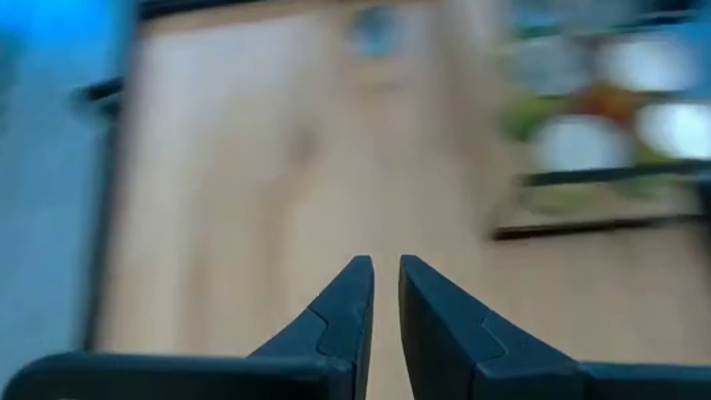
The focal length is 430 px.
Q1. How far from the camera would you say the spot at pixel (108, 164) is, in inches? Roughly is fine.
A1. The depth is 24 in.

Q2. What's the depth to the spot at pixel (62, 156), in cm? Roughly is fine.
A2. That's 159 cm.

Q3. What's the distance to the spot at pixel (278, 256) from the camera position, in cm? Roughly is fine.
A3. Looks like 53 cm.

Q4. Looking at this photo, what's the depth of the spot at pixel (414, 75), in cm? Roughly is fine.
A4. Looks like 60 cm.

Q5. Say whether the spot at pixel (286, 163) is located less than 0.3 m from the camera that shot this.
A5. No.

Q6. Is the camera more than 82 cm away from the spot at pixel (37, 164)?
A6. Yes.

